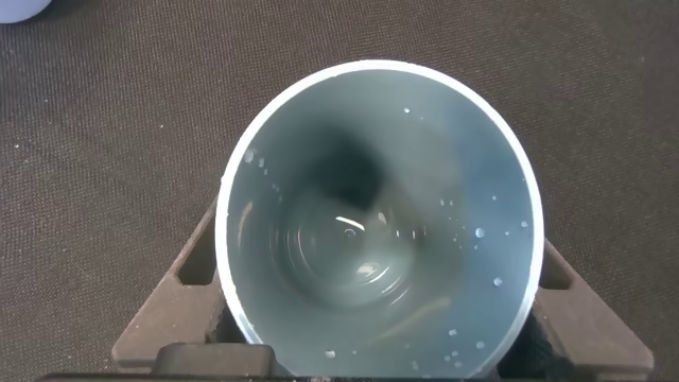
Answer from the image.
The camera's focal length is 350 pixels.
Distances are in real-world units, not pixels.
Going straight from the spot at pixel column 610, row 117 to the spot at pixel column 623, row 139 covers 13 millimetres.
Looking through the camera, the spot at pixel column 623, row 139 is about 180 millimetres away.
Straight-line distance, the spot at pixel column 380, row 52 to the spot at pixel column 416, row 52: 19 millimetres.
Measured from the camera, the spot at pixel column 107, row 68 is 168 millimetres away.
